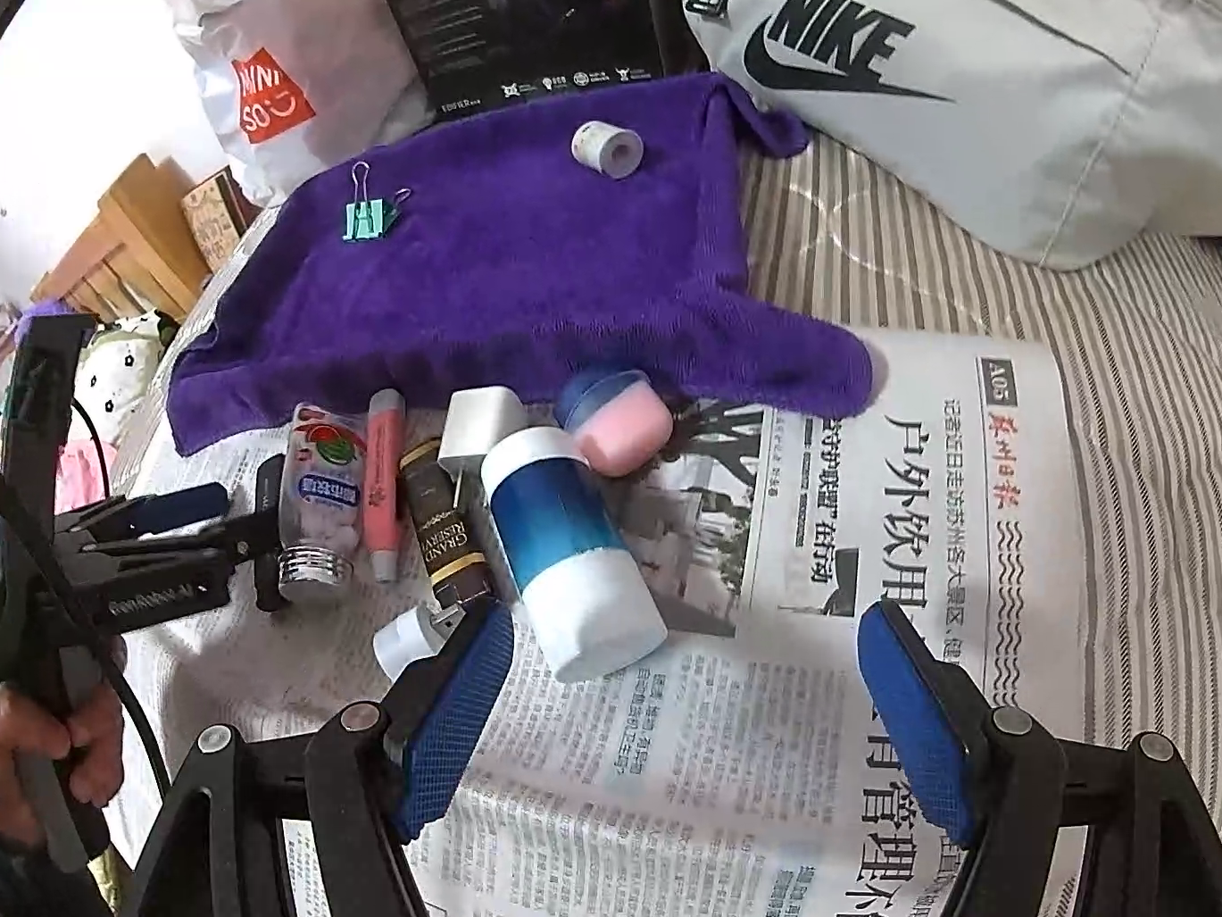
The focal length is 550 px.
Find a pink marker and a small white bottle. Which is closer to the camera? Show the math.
Pink marker: pixel (385, 409), depth ≈ 21.3 cm
Small white bottle: pixel (593, 611), depth ≈ 14.1 cm
Compare the depths: 14.1 < 21.3
Closer: small white bottle
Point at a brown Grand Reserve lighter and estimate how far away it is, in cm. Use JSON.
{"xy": [459, 574], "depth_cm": 17.6}
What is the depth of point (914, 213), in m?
0.244
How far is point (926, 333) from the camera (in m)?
0.199
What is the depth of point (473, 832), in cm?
13.1
